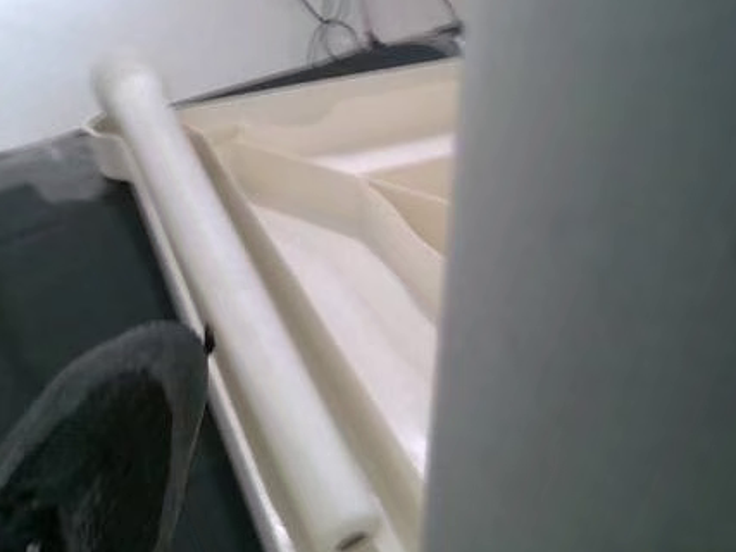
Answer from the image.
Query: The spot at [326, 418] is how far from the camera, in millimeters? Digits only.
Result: 268
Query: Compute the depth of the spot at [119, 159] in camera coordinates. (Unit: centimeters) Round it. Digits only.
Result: 45
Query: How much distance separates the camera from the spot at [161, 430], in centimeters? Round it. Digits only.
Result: 9
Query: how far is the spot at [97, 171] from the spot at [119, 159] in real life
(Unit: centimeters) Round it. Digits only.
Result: 4
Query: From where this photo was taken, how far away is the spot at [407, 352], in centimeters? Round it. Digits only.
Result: 30
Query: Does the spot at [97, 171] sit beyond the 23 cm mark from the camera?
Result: yes
